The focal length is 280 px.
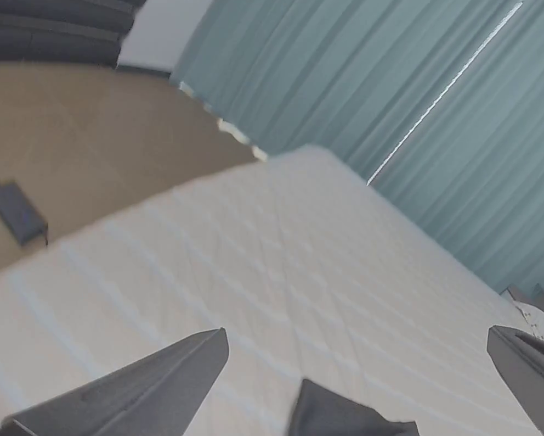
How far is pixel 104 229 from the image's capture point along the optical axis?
38.8 centimetres

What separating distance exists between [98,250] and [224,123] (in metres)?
1.78

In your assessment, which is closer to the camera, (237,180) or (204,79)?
(237,180)

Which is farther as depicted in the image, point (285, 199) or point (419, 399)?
point (285, 199)

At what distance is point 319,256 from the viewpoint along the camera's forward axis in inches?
25.61

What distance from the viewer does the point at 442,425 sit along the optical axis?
0.40 metres

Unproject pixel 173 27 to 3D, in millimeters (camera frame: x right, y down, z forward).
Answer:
(-733, -1226, 1703)

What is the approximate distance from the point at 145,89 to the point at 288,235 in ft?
5.35

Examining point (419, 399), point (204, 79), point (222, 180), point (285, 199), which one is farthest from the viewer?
point (204, 79)

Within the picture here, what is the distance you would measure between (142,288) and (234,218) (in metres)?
0.26

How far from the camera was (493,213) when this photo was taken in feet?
4.68

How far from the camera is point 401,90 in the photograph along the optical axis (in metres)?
1.43

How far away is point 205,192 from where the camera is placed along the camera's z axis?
58.7cm

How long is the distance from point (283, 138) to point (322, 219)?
1.16 metres

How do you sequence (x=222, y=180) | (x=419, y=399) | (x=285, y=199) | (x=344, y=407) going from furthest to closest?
(x=285, y=199) → (x=222, y=180) → (x=419, y=399) → (x=344, y=407)

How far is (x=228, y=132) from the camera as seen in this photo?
202.3 cm

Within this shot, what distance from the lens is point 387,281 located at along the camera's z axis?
72.4 centimetres

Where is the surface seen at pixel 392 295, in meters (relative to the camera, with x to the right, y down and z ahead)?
(0.304, 0.208, 0.685)

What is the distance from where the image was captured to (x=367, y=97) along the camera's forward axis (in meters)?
1.53

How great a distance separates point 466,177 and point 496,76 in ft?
2.12

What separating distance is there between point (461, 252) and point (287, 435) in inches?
70.18

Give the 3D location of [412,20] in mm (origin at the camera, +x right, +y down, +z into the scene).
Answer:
(739, -1147, 1266)
